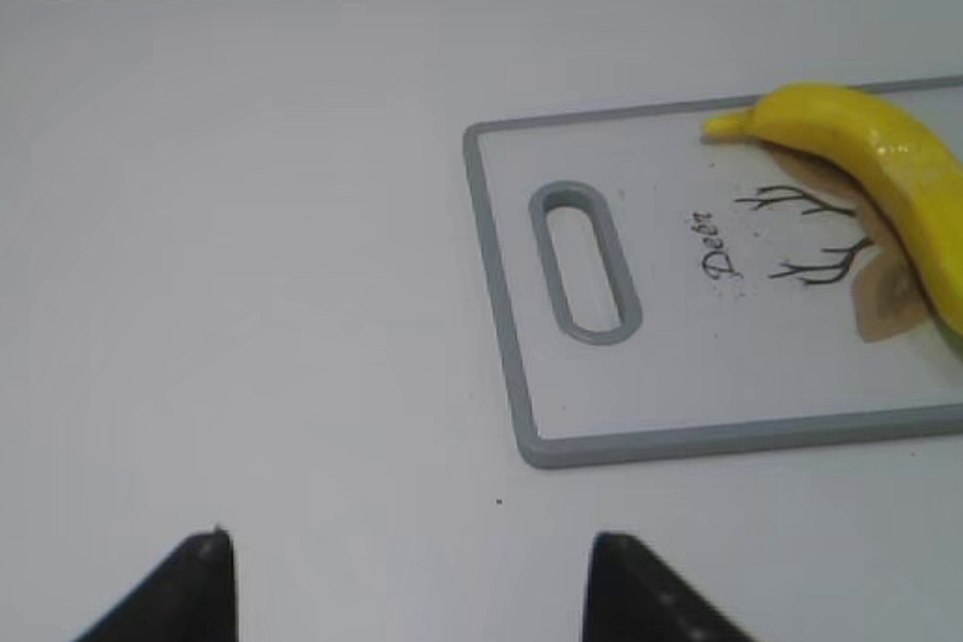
<question>how much do we shift the wrist sideways to center the fingers on the board at 508,312
A rough figure will do.</question>
<answer>right by 52 millimeters</answer>
<question>camera to the board at 508,312 distance pls
A rough figure will do.</question>
<answer>439 millimeters</answer>
